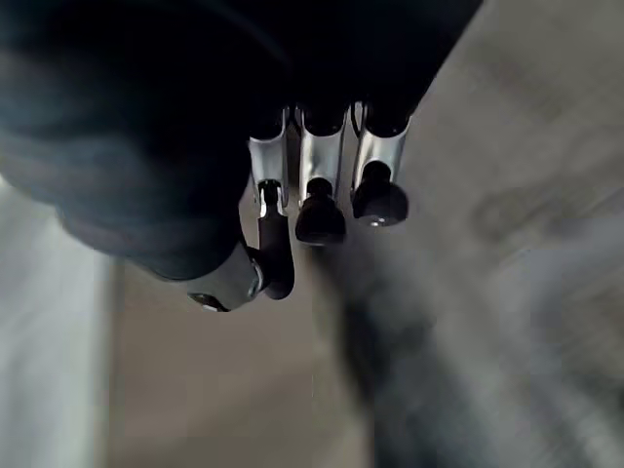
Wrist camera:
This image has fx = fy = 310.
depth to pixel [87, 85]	4.7 centimeters
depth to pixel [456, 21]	6.4 centimeters
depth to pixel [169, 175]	6.1 centimeters
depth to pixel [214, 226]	7.7 centimeters
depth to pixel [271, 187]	13.6 centimeters
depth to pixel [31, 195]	6.4 centimeters
